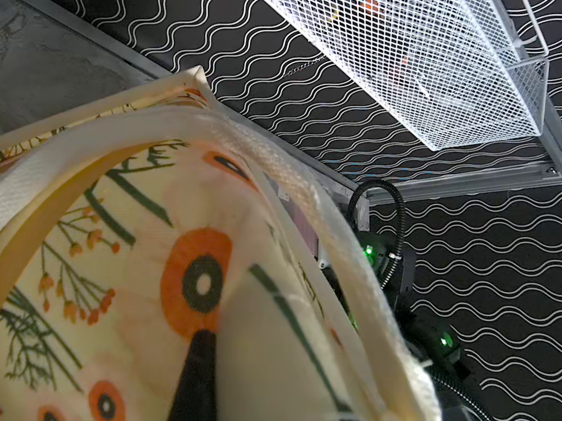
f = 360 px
Pixel <483, 292> has a depth from the camera of 33.9 in.
The distance from the camera to pixel <151, 36> is 19.3 in.
From the look of it, pixel <343, 66> is 13.2 in from the camera.
From the lens, pixel <467, 11> is about 10.2 in away.
The estimated depth of pixel <446, 99> from the camera is 14.6 in.
